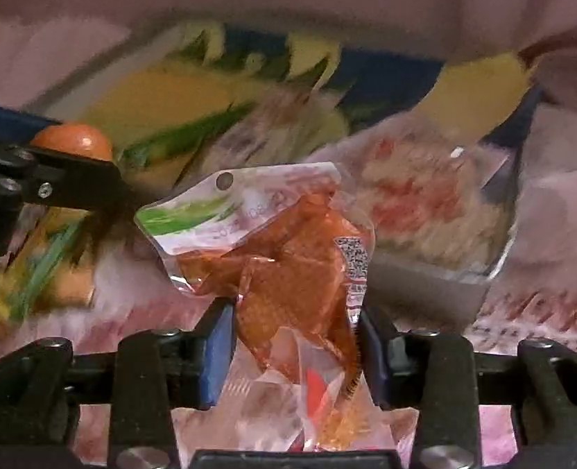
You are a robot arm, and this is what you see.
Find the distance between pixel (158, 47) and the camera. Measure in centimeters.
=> 47.4 cm
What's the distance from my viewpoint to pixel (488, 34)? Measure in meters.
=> 0.427 m
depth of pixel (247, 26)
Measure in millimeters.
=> 484 mm
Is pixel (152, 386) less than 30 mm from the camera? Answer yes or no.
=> no
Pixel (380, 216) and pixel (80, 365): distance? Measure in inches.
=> 7.8 in
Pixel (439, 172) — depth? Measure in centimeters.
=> 29.2 cm
